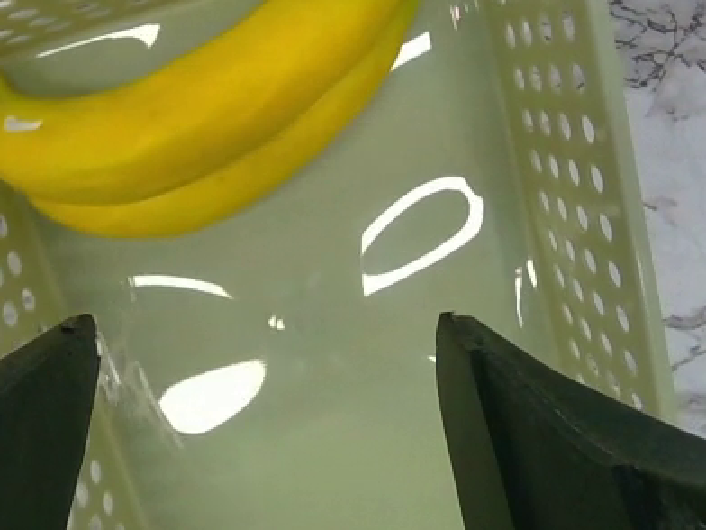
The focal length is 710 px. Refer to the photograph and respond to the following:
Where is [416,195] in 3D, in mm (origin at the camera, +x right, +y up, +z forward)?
(24, 27, 277)

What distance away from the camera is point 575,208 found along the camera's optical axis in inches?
9.20

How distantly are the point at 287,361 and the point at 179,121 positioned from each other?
0.13 meters

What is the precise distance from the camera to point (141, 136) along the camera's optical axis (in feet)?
0.64

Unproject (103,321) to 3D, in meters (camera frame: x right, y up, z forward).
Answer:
(-0.102, -0.023, 0.282)

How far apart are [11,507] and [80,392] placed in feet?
0.11

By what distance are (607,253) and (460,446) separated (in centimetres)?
10.8

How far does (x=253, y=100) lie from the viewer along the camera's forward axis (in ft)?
0.65

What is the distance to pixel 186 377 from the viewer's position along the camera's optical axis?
29.1 centimetres

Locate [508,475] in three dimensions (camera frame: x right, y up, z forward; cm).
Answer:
(2.2, -3.0, 10.4)

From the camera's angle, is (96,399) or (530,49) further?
(96,399)

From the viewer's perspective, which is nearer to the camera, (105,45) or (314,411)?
(105,45)

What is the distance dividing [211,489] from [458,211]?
15.9cm

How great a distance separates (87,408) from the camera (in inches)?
5.44

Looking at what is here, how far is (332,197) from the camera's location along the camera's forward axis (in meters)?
0.28

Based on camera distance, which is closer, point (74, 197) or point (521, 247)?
point (74, 197)

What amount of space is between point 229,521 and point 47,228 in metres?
0.15

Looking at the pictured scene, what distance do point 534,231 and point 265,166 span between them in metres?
0.11

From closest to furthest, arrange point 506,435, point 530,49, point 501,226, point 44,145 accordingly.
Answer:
point 506,435
point 44,145
point 530,49
point 501,226

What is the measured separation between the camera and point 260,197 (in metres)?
0.27

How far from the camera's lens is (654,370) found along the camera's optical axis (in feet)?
0.70

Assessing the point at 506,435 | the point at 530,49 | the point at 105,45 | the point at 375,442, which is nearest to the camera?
the point at 506,435

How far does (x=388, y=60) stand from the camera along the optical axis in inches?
9.66
